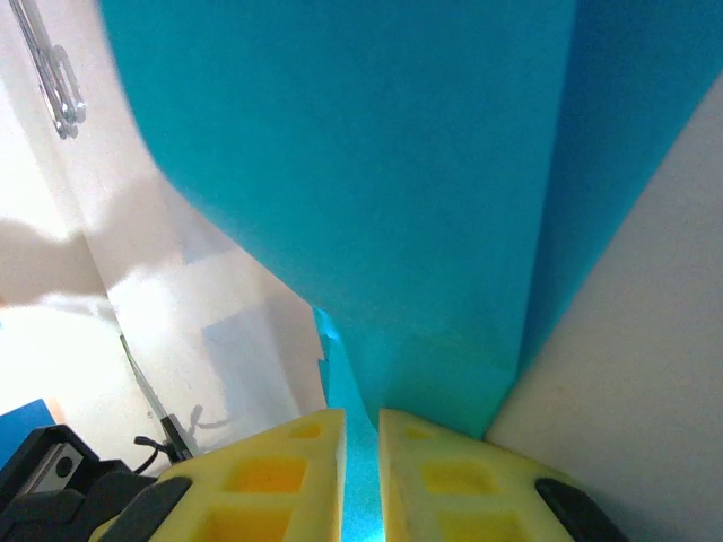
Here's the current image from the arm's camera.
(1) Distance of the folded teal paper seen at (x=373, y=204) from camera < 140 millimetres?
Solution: Yes.
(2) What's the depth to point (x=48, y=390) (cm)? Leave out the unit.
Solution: 64.2
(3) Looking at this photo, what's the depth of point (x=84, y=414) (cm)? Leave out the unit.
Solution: 68.7
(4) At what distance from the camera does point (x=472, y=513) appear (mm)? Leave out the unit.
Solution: 58
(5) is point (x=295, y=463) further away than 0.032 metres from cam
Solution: Yes.
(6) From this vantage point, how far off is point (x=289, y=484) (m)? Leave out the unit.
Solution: 0.070
